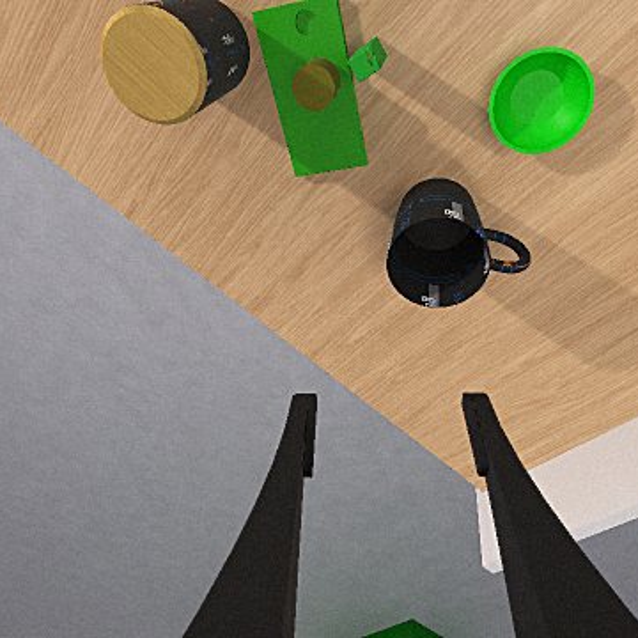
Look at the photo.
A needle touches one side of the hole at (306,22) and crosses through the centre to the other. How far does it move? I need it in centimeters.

2

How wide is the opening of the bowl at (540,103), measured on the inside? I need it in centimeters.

7

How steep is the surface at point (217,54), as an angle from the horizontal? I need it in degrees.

90

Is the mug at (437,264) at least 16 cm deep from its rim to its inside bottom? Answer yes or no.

no

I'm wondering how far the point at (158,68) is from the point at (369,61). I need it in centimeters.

15

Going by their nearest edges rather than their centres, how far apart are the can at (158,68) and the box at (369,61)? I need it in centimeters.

9

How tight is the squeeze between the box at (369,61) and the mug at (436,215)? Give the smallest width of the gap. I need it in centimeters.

10

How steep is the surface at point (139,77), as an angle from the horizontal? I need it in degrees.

0

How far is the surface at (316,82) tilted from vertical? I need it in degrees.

90

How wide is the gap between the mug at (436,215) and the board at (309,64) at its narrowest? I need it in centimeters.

5

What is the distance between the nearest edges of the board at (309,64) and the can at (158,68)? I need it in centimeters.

1

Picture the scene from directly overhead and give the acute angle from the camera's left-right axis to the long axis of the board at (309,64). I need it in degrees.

76

